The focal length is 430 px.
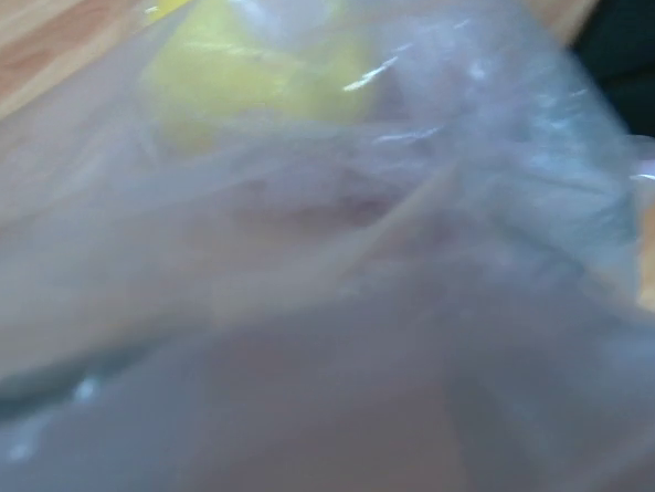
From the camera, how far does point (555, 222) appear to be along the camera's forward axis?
0.671 feet

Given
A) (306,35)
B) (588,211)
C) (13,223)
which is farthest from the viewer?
(588,211)

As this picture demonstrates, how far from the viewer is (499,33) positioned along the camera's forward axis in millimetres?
207

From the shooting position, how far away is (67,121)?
0.550ft

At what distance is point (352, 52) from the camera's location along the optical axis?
19.0 cm

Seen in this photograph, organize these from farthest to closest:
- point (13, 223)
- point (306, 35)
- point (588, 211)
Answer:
point (588, 211), point (306, 35), point (13, 223)

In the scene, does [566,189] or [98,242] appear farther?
[566,189]

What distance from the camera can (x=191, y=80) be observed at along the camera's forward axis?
0.177 m

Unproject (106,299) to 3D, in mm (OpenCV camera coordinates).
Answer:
(-85, 20, 165)

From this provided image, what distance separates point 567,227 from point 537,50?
8.8cm

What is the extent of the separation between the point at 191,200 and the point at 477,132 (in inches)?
5.23

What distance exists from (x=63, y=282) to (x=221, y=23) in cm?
12.3

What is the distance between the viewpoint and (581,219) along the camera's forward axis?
20.7 cm

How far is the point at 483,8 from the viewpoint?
206mm

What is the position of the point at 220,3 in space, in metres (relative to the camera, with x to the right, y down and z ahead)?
(-0.045, -0.102, 0.180)

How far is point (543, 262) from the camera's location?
0.201m

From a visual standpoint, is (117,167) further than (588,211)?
No

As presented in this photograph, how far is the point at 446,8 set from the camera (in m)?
0.202

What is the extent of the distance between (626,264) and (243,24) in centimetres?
21.3

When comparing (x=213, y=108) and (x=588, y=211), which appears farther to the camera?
(x=588, y=211)

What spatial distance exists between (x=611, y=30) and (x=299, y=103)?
11.2 cm

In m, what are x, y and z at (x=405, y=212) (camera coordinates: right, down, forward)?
(0.034, -0.014, 0.189)

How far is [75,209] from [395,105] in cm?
14.0
